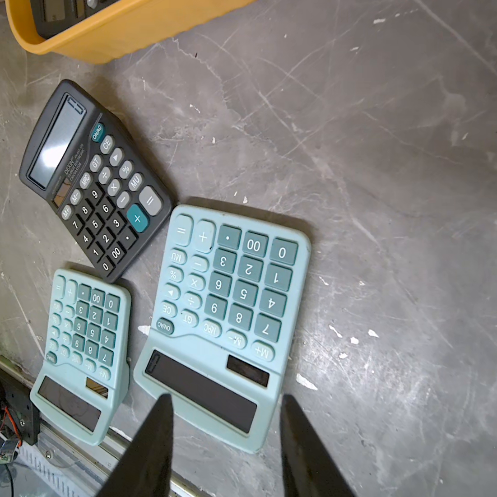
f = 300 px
in-plane offset from the gripper axis to the storage box seen at [153, 16] (centimetres; positive means right and down) ... -4.8, -12.2
the storage box seen at [153, 16] forward distance from tips along the gripper's axis (centimetres) ... 18.8
side shift to align with the loose black calculator seen at [97, 185] (centimetres; use signs: + is right) ... -11.9
the loose black calculator seen at [97, 185] approach depth from the gripper tips (centimetres) ... 21.7
